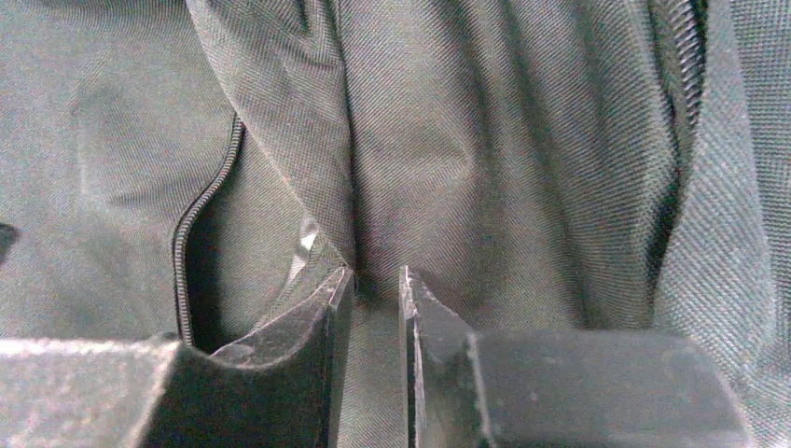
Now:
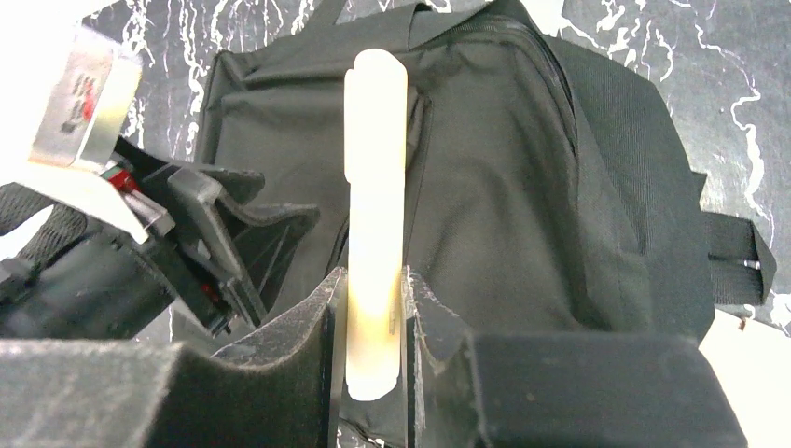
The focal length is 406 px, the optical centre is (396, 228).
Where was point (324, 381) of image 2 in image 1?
on the gripper
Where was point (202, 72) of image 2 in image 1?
out of view
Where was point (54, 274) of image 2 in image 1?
out of view
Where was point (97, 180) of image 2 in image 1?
out of view
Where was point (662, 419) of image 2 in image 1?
on the gripper
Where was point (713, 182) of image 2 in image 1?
out of view
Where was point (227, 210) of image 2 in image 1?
moved
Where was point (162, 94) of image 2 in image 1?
out of view
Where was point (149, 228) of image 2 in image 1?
out of view
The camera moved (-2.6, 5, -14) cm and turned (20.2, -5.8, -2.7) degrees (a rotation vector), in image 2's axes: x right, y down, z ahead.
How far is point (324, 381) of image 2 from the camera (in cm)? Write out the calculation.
Match in image 1: it moves with the camera, so can't triangulate
Estimated depth ≈ 9.6 cm
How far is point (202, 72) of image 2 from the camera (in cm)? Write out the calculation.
Match in image 1: out of view, so can't triangulate
Estimated depth ≈ 52.3 cm
